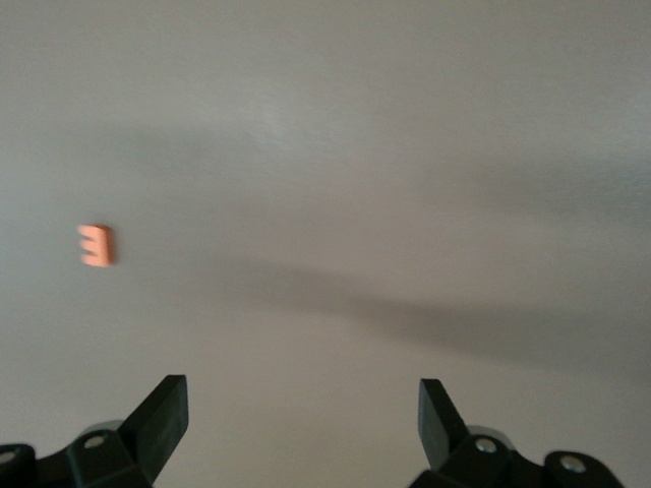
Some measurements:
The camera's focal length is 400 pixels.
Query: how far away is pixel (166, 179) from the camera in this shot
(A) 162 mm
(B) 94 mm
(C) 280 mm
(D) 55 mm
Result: C
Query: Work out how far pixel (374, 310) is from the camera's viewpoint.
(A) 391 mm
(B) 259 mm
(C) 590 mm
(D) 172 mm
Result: B
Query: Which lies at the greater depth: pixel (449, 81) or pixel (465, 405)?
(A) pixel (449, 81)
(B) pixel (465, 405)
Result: B
